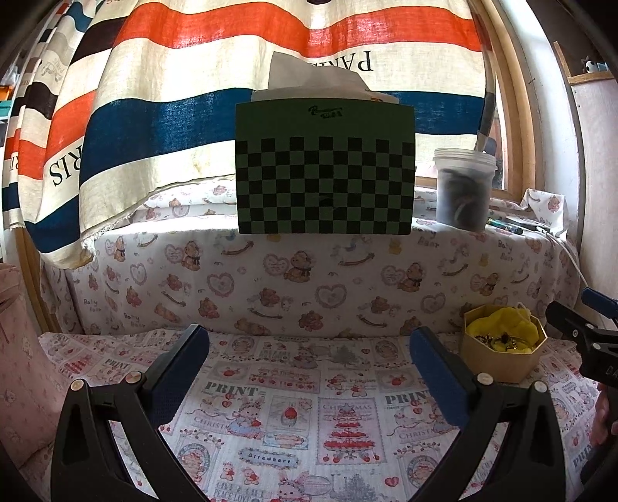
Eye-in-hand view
From this vantage point, how far off is the surface at [398, 310]?
Options: 392 millimeters | 275 millimeters
275 millimeters

How long would a straight line from the surface at [369, 161] to the surface at [441, 262] be?
Options: 60 millimeters | 237 millimeters | 150 millimeters | 94 millimeters
150 millimeters

which one is more distant the surface at [324, 199] or the surface at [441, 262]
Options: the surface at [324, 199] | the surface at [441, 262]
the surface at [441, 262]

The surface at [475, 363]: more than 400 millimeters from the lens or not?
Options: Yes | No
No

